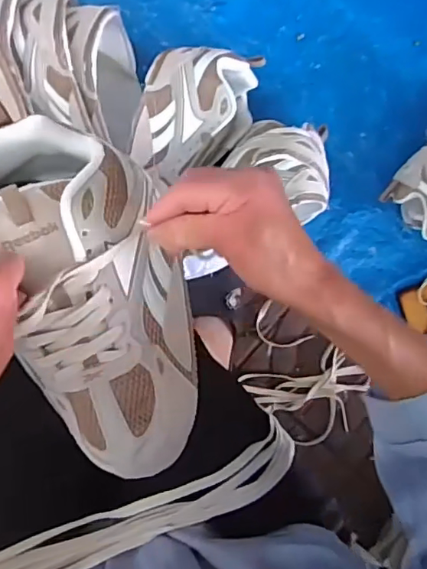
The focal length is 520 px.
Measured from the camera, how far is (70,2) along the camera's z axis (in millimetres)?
602

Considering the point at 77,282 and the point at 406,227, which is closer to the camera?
the point at 77,282

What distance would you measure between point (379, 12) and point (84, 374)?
722mm

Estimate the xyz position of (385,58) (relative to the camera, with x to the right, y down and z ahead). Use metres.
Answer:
(0.262, -0.344, 0.784)

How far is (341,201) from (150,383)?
530mm

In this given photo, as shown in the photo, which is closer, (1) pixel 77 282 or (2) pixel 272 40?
(1) pixel 77 282

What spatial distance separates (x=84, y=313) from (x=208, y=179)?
11.9 cm

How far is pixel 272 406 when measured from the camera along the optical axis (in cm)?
76.6

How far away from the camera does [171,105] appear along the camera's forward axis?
598 millimetres

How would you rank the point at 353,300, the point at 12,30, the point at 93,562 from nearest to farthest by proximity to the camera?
the point at 353,300, the point at 93,562, the point at 12,30

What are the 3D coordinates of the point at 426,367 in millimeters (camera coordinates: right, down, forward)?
(130, 50, 312)

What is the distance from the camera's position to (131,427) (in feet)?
1.127

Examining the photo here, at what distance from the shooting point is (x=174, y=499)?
0.381 m

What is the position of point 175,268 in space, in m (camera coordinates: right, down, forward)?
(-0.028, -0.012, 0.382)

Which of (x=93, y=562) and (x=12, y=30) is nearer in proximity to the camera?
(x=93, y=562)

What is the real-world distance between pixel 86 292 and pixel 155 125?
333 millimetres

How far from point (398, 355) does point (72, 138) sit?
0.247m

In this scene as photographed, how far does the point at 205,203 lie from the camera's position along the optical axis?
288 mm

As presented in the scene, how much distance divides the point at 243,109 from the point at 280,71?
12.8cm

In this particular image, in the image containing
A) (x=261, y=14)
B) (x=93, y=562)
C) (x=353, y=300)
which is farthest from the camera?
(x=261, y=14)

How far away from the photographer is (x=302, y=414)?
794mm

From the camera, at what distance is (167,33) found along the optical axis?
29.02 inches

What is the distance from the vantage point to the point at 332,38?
0.767 meters
